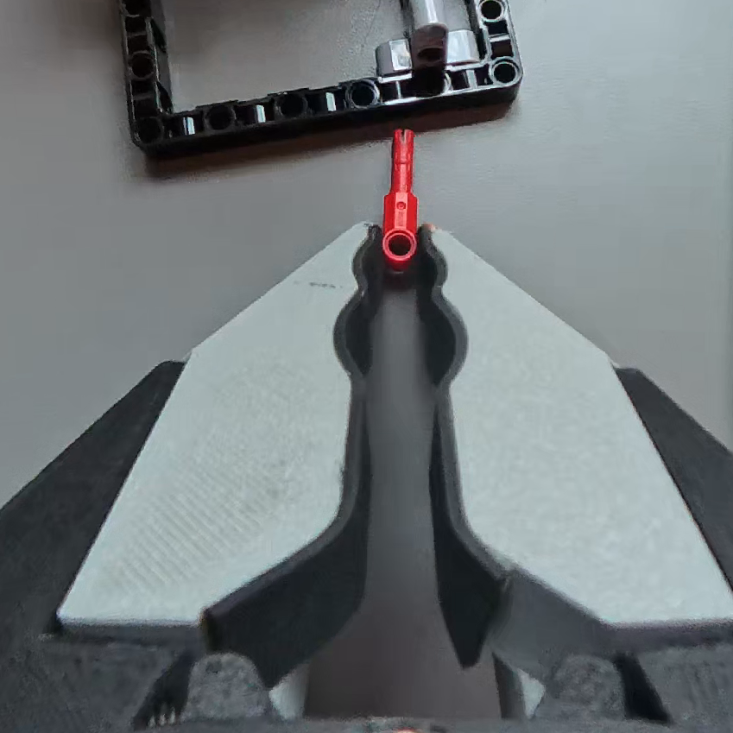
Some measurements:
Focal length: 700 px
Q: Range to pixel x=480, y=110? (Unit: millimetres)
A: roughly 154 millimetres
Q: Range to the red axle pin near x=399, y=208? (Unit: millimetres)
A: roughly 145 millimetres
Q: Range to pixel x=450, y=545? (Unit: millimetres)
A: roughly 77 millimetres
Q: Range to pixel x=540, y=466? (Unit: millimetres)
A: roughly 81 millimetres
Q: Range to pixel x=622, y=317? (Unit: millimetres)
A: roughly 147 millimetres
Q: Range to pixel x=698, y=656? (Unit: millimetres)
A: roughly 63 millimetres
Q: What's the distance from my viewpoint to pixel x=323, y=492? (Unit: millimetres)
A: roughly 79 millimetres
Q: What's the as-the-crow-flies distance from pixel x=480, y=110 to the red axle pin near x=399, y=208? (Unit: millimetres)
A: roughly 33 millimetres
